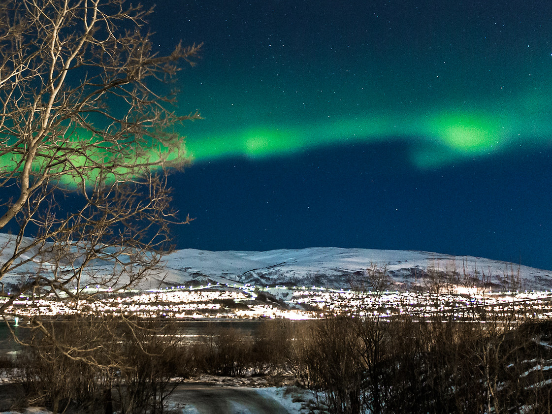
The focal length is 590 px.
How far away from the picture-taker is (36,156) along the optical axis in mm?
11274

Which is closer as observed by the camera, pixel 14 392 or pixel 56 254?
pixel 56 254

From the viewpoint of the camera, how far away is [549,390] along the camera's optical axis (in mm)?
11709

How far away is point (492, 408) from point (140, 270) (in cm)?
920

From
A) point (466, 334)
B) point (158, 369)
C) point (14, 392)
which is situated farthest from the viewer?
point (14, 392)

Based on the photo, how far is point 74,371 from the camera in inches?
668

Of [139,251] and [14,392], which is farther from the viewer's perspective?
[14,392]

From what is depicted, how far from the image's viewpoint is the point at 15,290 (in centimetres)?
1099

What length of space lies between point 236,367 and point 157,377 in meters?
35.9

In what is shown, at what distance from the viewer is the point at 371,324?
21.0 meters

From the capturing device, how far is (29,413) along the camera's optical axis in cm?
2016

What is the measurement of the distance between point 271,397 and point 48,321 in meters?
23.1

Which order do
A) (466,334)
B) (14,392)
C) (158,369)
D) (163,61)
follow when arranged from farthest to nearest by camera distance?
1. (14,392)
2. (158,369)
3. (466,334)
4. (163,61)

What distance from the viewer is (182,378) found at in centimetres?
2425

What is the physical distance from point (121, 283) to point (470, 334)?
28.5 ft

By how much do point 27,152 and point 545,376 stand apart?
1280 centimetres

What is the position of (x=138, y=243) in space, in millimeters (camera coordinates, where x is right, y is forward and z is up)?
(-2628, 10867, -696)

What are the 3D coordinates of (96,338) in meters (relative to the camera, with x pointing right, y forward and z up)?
(-4.06, 12.91, -2.95)

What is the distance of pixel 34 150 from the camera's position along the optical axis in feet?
34.1

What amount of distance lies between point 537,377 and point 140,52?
9807mm

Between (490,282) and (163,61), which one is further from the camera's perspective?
(490,282)

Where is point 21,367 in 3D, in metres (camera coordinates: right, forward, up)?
(-13.57, 30.04, -8.55)

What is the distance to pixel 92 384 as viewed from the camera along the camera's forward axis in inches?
744
